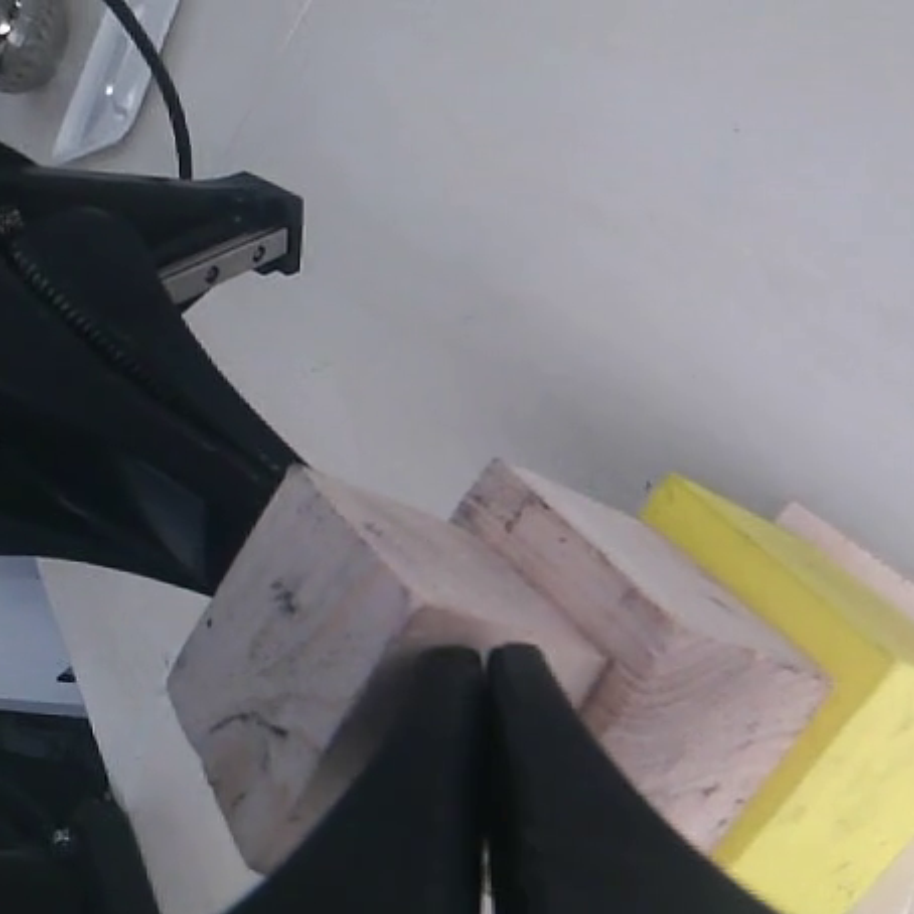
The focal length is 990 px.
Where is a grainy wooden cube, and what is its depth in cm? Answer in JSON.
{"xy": [347, 582], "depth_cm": 12.1}
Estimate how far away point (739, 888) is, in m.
0.070
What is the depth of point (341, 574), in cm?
12.2
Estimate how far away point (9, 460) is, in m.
0.186
